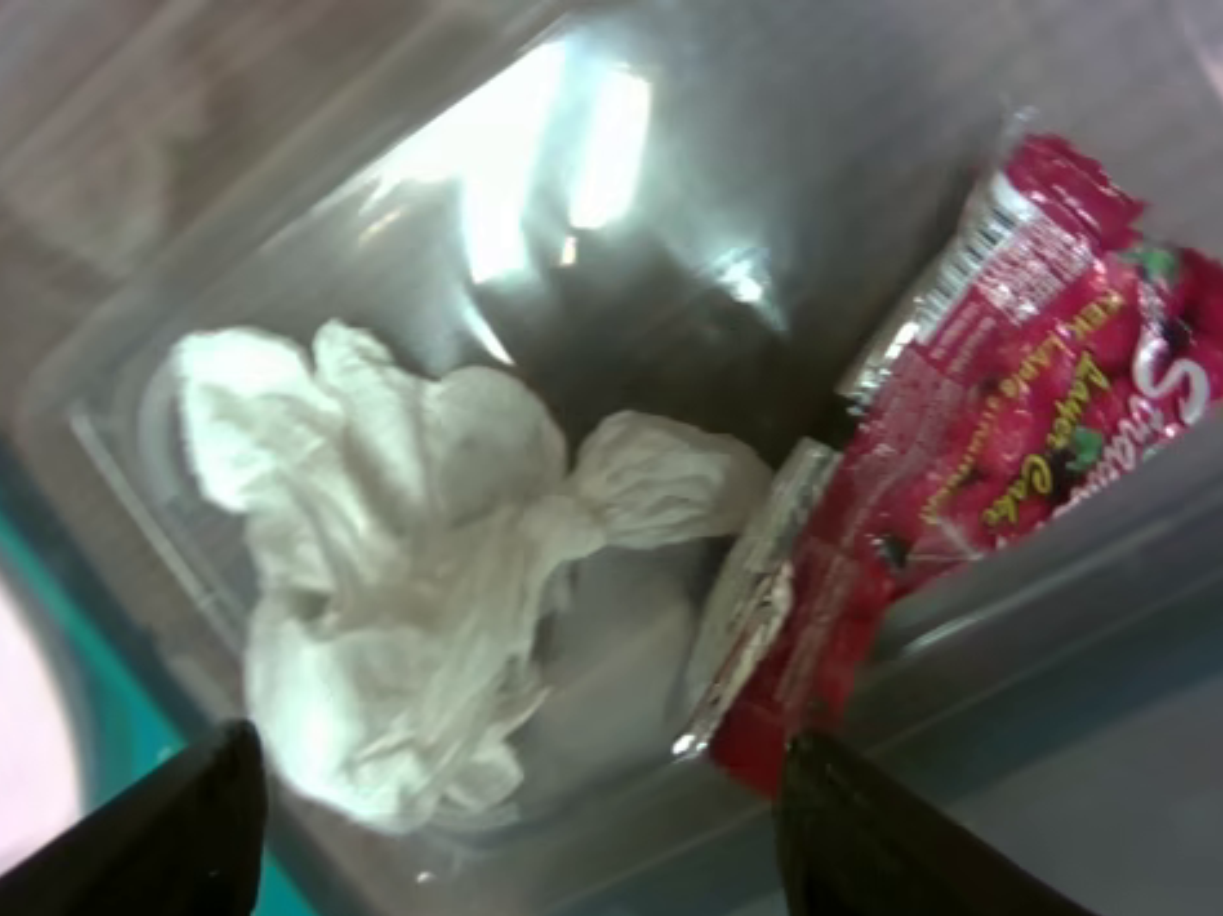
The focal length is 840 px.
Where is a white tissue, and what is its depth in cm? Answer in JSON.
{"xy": [388, 468], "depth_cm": 18.6}
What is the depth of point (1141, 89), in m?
0.16
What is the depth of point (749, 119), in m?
0.17
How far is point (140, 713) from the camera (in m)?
0.22
